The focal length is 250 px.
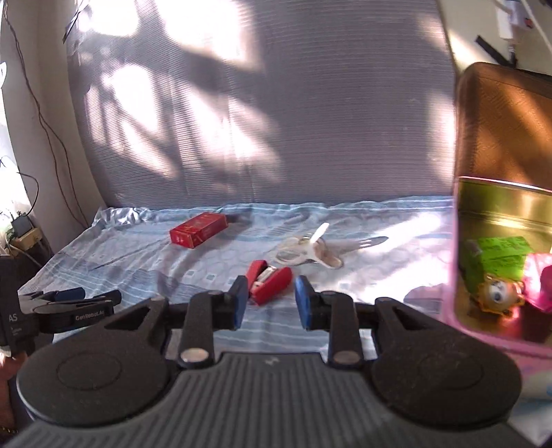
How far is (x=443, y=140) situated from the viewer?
0.32 m

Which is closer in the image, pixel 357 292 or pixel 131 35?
pixel 357 292

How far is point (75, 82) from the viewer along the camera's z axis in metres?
0.42

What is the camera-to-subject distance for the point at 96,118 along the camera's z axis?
0.46 meters

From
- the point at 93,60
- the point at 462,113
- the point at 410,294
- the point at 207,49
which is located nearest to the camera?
the point at 410,294

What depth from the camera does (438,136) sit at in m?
0.32

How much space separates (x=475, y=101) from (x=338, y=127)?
0.750 ft

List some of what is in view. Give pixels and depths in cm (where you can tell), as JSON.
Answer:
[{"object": "red stapler", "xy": [271, 281], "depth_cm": 27.5}, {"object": "red box", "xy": [198, 228], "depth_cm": 40.4}, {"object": "small toy", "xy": [497, 293]}, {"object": "green packet", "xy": [497, 257]}, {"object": "pink tin", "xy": [489, 320]}, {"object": "grey padded wall", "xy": [259, 120], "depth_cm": 39.0}]

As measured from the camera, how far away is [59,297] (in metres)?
0.25

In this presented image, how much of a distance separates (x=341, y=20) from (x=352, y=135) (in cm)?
18.1

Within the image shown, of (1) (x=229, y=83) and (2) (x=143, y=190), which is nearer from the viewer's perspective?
(1) (x=229, y=83)

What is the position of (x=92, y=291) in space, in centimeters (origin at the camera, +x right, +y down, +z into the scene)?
(-27.6, 10.9, 32.4)

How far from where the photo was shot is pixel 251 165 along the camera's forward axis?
435mm

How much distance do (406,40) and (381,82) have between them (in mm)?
84

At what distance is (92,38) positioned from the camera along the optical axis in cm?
35.9

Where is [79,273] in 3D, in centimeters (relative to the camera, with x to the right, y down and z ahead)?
(-34.8, 9.7, 37.5)

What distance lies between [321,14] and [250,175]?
0.29 m

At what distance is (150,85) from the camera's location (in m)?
0.40
